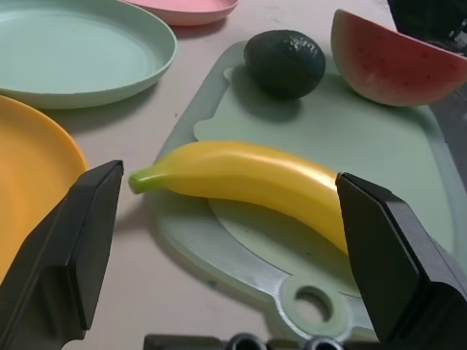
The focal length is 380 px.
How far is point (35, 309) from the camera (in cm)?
7.4
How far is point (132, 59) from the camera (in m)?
0.33
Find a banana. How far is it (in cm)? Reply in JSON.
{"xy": [272, 178], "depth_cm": 19.8}
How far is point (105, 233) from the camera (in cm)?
10.7
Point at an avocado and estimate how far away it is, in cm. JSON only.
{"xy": [285, 62], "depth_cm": 29.1}
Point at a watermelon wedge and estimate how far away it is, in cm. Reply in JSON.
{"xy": [394, 69], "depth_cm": 31.6}
